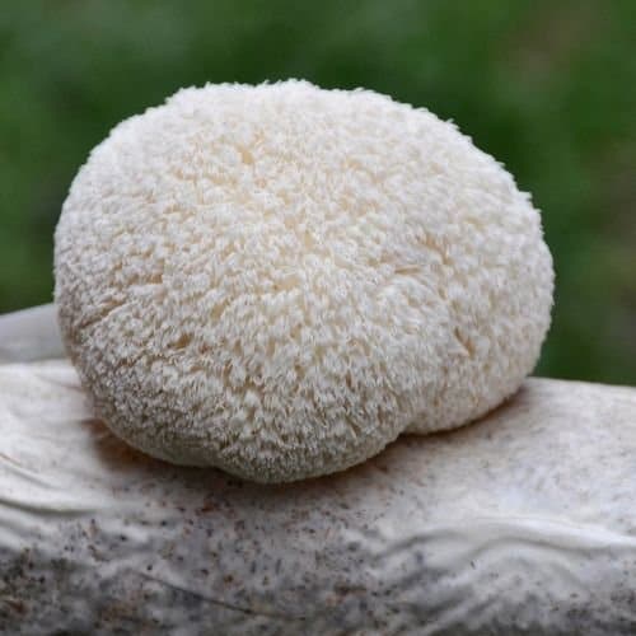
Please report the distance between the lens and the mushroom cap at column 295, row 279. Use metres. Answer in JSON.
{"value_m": 0.39}
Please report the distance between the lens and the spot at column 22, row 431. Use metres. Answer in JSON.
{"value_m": 0.45}
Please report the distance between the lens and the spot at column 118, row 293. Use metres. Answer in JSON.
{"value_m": 0.40}
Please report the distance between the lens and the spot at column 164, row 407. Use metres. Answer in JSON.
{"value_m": 0.40}
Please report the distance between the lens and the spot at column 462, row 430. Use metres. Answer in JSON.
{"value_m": 0.45}
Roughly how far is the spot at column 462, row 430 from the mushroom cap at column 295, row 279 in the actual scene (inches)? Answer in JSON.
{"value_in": 3}
